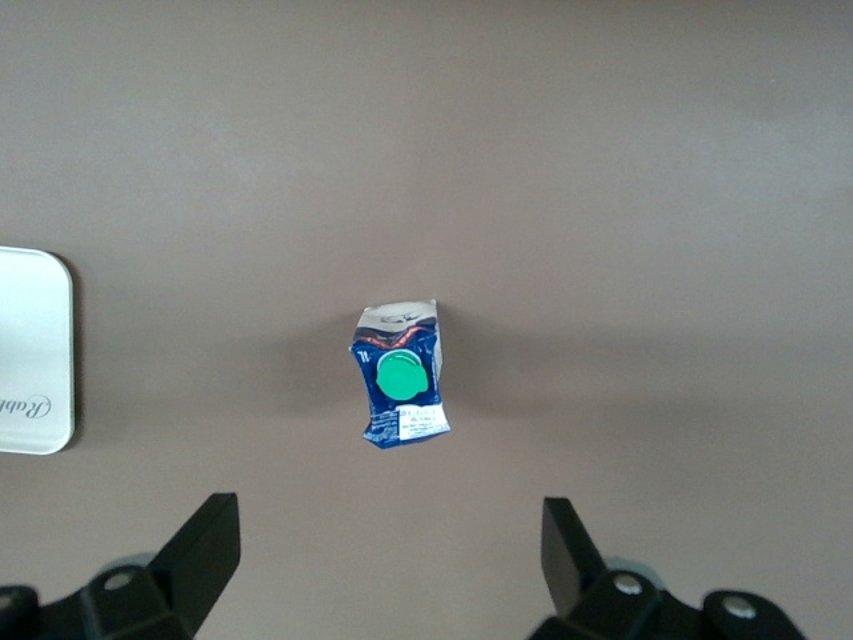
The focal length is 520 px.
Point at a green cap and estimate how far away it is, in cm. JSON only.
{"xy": [401, 376], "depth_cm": 34.8}
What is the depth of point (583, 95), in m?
0.51
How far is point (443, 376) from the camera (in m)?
0.55
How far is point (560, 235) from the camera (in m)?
0.53
